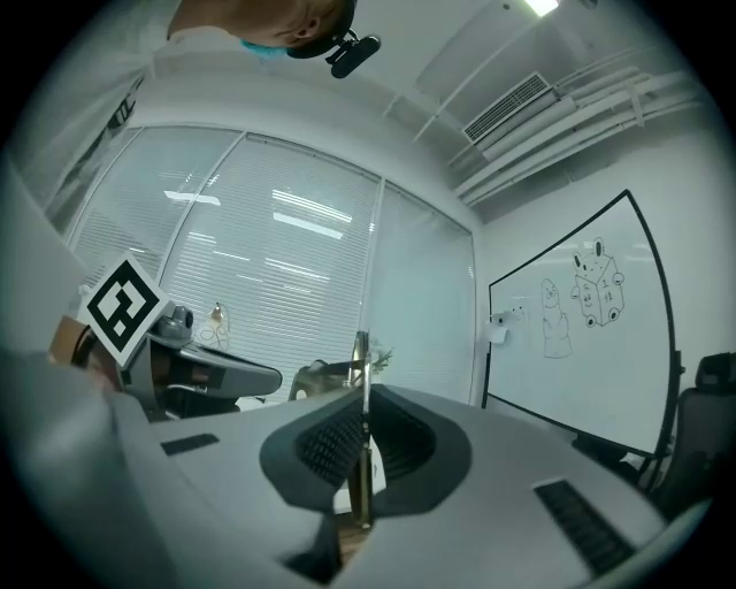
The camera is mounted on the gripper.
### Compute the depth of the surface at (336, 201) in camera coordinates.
approx. 1014 mm

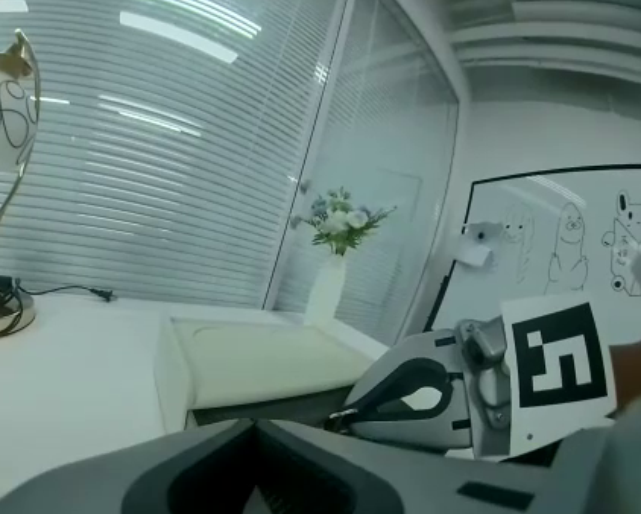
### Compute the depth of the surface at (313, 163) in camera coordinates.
approx. 703 mm

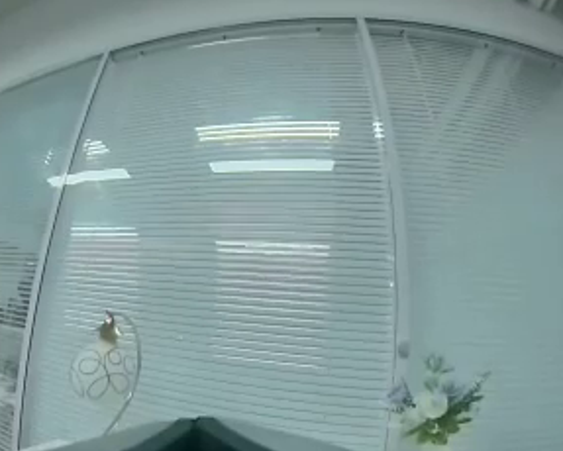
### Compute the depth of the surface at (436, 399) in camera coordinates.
approx. 440 mm

